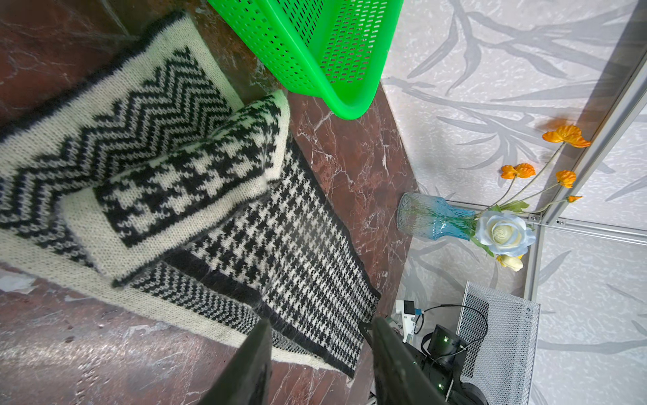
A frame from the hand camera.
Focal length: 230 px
fingertips to the green basket located at (320, 43), forward component along the tool axis only?

31 centimetres

What horizontal-and-vertical displacement aligns the gripper with the green basket located at (320, 43)?

left: 0 centimetres; up: 13 centimetres

